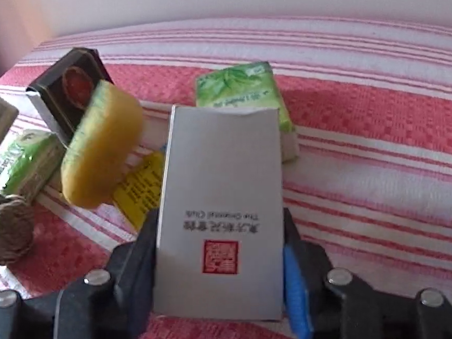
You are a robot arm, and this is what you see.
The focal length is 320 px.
The span of the white box at (221,210) from edge to edge is 0.04 metres.
A straight line from the white box at (221,210) to the black box at (59,93) would be 0.16 metres long.
The distance from the camera to the yellow sponge is 0.16 metres.
The estimated depth of the yellow packet at (137,194) from the camera is 0.16 metres.
